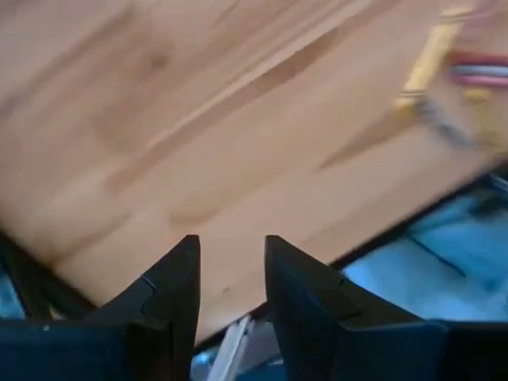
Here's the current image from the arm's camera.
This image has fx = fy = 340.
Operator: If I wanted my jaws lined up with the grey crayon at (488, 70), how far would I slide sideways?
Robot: 9.3 in to the right
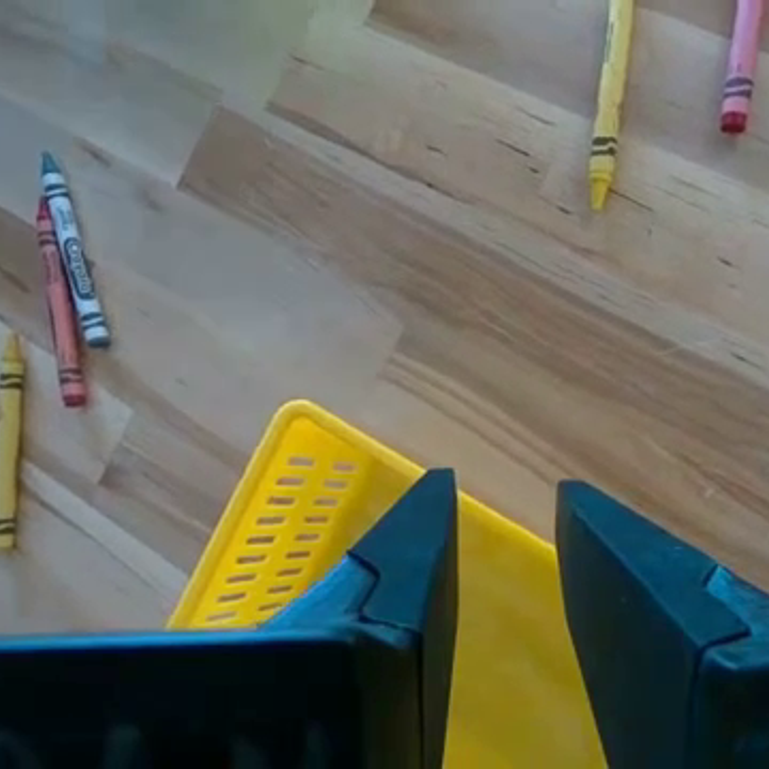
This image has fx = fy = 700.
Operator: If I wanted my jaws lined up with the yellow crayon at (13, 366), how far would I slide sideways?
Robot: 8.0 in to the left
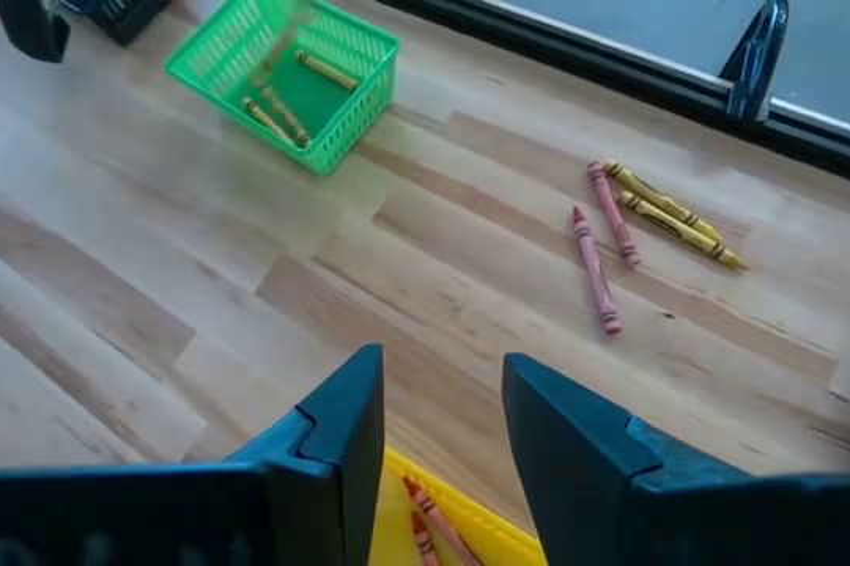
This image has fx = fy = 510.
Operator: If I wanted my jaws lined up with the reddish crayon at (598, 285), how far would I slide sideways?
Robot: 4.5 in to the right
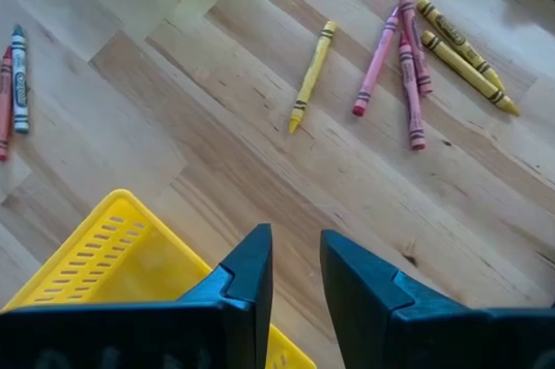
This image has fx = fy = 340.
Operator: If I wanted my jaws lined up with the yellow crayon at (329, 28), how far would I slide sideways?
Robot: 1.3 in to the right
